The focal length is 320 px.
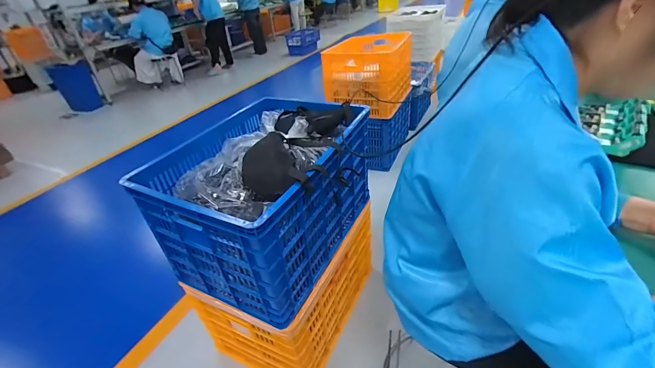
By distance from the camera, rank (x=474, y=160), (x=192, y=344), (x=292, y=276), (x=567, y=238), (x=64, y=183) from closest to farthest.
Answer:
(x=567, y=238) → (x=474, y=160) → (x=292, y=276) → (x=192, y=344) → (x=64, y=183)

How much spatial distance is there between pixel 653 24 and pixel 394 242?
481 mm

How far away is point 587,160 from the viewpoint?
367mm

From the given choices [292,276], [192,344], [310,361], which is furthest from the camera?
[192,344]

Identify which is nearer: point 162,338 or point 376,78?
point 162,338

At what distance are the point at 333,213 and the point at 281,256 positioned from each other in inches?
11.67

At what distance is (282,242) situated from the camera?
0.770 meters

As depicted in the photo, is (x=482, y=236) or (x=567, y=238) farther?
(x=482, y=236)

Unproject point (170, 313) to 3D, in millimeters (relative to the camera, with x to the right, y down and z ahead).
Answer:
(-657, 540, 1331)

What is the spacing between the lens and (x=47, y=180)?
2193mm

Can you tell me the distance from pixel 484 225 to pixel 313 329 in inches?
30.00

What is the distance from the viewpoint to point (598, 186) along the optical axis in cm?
38.1

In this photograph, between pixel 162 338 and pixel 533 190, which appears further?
pixel 162 338

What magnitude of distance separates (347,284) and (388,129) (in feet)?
3.557

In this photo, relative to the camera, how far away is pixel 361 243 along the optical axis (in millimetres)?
1318

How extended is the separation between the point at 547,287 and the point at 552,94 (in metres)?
0.248

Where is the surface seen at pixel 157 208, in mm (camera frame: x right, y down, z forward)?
(-454, 67, 848)

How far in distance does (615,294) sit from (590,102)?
94.9cm

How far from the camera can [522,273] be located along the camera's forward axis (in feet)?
1.338

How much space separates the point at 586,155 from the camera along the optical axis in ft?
1.185

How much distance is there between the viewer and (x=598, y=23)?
0.409 meters

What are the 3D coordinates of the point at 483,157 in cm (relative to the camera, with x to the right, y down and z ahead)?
(21.2, -3.6, 43.2)

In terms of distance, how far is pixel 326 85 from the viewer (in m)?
1.967
